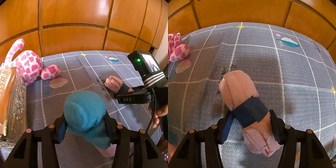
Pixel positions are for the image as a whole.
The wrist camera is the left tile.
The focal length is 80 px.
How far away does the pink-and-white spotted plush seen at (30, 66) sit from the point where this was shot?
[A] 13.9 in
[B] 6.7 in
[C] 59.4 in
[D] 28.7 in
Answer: B
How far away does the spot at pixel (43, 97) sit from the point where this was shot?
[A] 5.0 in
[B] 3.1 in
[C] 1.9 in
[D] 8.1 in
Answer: D
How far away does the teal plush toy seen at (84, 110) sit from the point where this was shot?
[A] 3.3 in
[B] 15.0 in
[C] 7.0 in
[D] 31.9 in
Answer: A
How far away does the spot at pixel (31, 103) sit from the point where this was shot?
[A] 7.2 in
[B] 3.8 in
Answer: A
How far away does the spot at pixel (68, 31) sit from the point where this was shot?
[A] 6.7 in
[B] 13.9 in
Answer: B
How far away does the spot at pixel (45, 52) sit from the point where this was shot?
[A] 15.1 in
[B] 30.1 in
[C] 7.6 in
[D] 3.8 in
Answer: A
